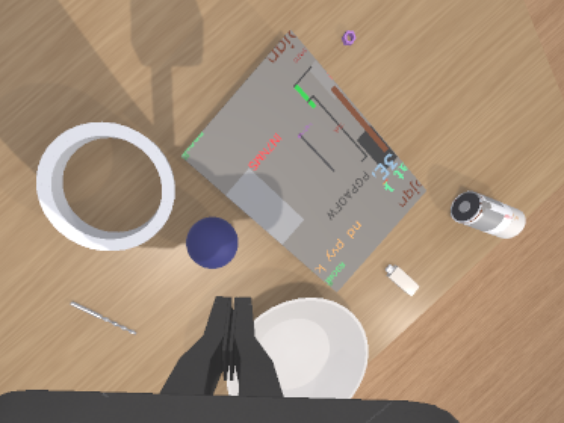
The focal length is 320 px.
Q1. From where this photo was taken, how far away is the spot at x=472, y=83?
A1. Depth: 33.8 cm.

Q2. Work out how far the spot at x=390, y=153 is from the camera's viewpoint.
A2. Roughly 29.0 cm from the viewpoint.

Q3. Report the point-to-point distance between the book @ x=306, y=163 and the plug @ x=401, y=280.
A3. roughly 17.1 cm

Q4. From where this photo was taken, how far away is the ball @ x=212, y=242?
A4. That's 23.8 cm.

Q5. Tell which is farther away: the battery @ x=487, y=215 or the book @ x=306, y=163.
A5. I'd go with the battery.

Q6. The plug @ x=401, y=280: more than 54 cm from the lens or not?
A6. nope

